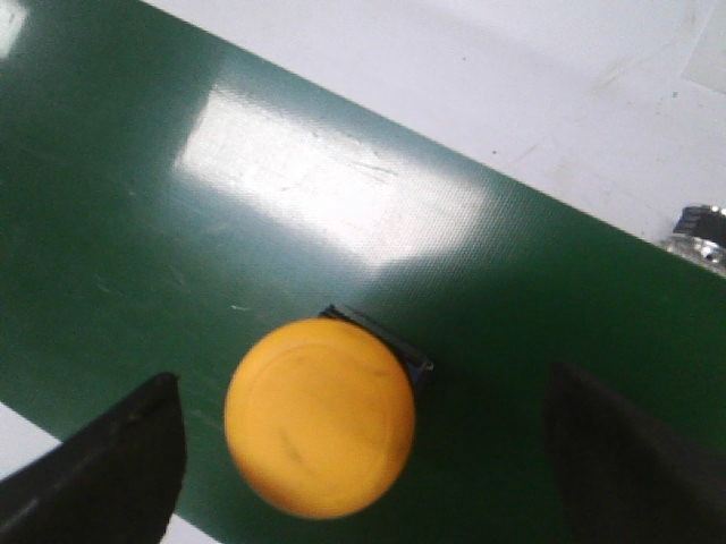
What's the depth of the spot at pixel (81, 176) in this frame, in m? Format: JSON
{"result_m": 0.200}
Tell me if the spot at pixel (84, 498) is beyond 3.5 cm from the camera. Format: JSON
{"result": true}
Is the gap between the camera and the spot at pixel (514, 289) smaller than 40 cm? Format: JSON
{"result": true}
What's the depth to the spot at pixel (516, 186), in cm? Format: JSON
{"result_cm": 17.9}
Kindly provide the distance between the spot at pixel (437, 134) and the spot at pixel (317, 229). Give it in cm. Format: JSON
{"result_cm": 9.7}
